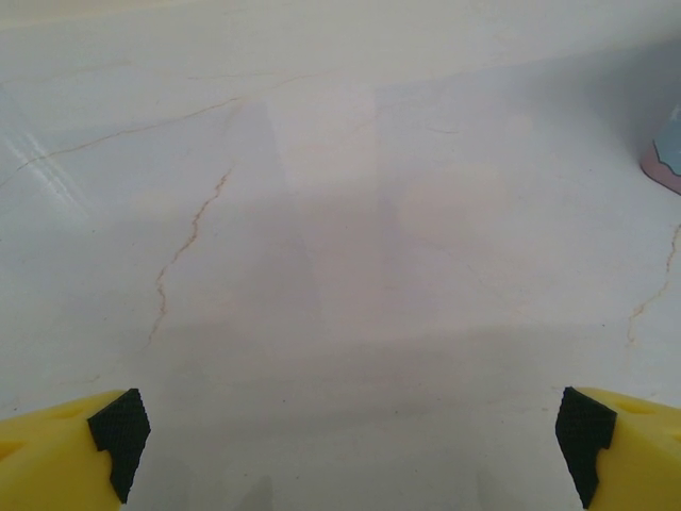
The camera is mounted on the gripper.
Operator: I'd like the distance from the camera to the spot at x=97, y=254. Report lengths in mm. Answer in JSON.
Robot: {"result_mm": 196}
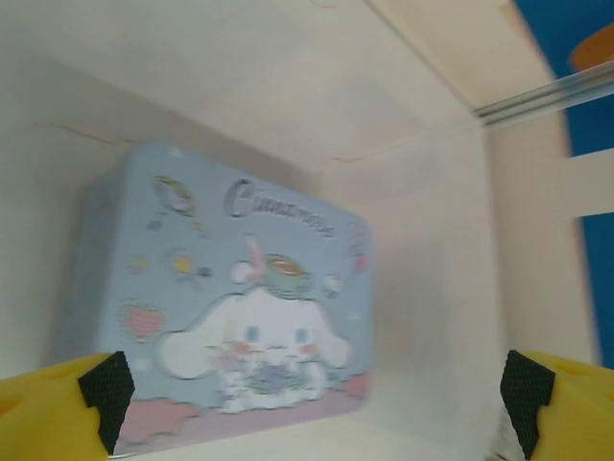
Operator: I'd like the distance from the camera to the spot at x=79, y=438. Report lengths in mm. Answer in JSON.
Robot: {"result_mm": 76}
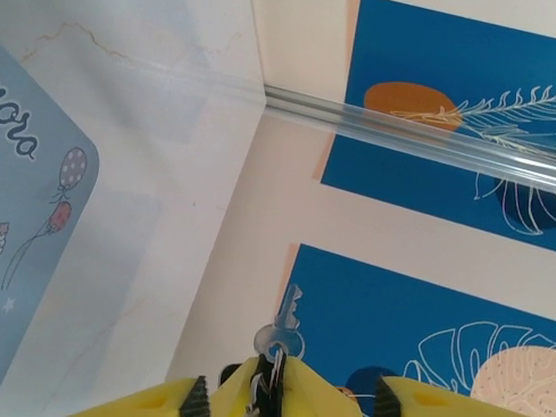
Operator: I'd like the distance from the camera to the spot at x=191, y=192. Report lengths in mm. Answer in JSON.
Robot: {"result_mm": 537}
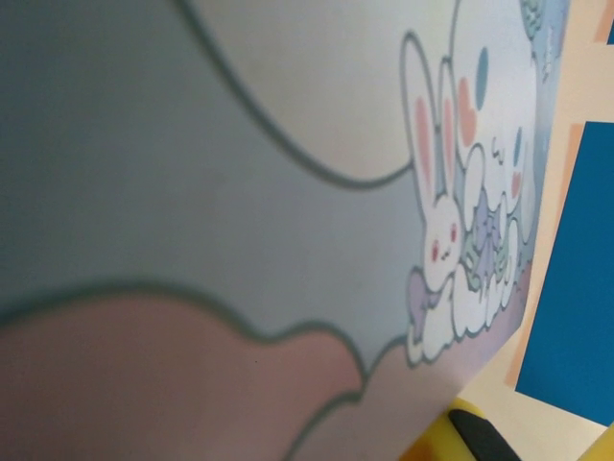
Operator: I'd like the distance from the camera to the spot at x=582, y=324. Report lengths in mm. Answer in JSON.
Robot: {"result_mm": 537}
